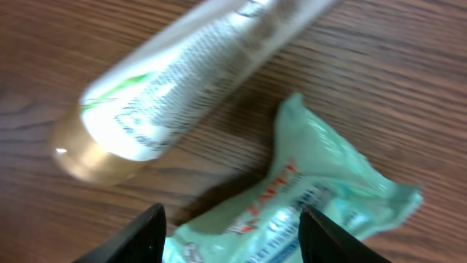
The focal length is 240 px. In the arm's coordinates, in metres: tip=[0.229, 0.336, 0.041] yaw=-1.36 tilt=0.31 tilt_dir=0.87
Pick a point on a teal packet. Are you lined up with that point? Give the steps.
Teal packet: pixel (322, 175)
Where the gripper would land: (247, 173)
Offset right in the picture ≈ 0.037 m
Offset up in the picture ≈ 0.012 m
Picture right, in the arm's axes = (cos(yaw), sin(yaw)) = (cos(-1.36), sin(-1.36)) = (0.209, -0.978)
Picture up, in the arm's axes = (-sin(yaw), cos(yaw)) = (0.978, 0.209)
Move = offset right × picture right + offset up × picture up = 0.037 × (0.209, -0.978) + 0.012 × (0.978, 0.209) = (0.019, -0.034) m
Target = tip + move = (0.229, 0.336) + (0.019, -0.034) = (0.248, 0.302) m
Length of the move = √(0.019² + (-0.034)²) = 0.039 m
Lined up (within 0.02 m)? 0.039 ≥ 0.02, so no
